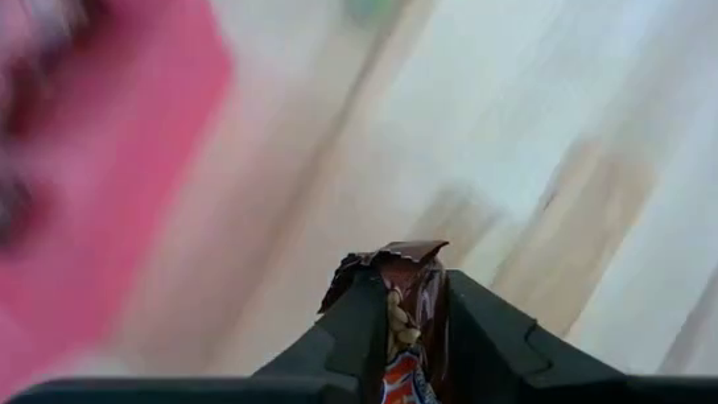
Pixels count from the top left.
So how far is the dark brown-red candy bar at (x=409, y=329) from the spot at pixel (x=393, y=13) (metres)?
Somewhere around 0.165 m.
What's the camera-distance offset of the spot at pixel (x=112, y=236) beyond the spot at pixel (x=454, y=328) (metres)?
Depth difference is 0.127 m.
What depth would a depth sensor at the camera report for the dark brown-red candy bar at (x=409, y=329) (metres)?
It's roughly 0.089 m from the lens.
